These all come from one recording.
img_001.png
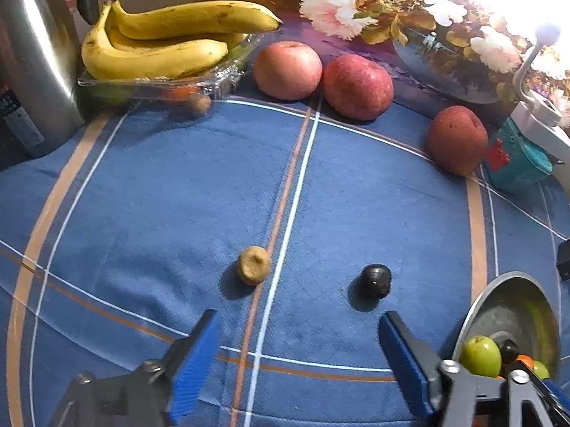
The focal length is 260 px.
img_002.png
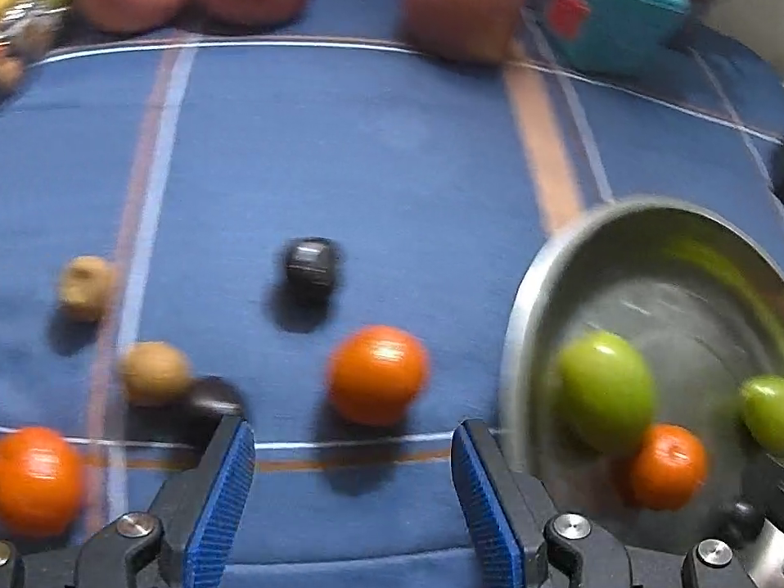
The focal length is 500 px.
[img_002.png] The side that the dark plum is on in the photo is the left.
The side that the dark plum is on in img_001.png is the right.
